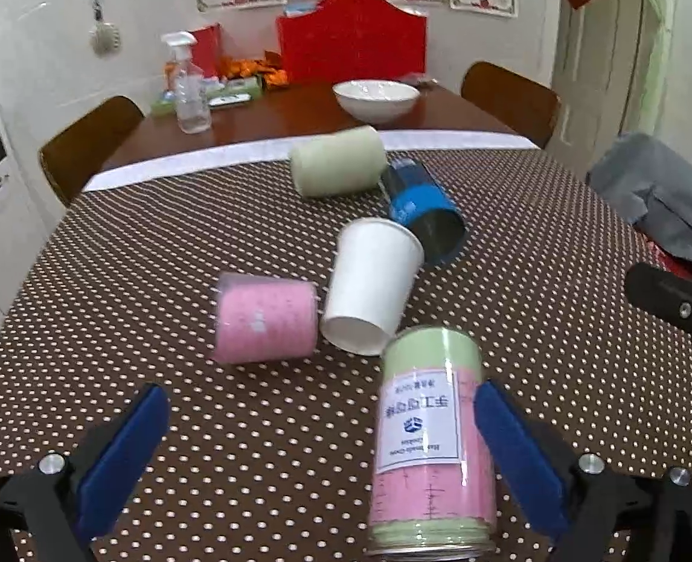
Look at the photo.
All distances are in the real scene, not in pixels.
The spot at pixel 139,347 lies at a distance from the spot at pixel 52,408 of about 0.102 m.
Between the spot at pixel 163,258 and the spot at pixel 139,347, the object deeper in the scene is the spot at pixel 163,258.
Looking at the spot at pixel 350,147 and the spot at pixel 52,408, the one further back is the spot at pixel 350,147.
The camera sees the spot at pixel 188,349 at a depth of 0.288 m.
The camera is separated from the spot at pixel 195,387 by 0.262 m.
The image puts the spot at pixel 380,76 at a depth of 0.945 m.
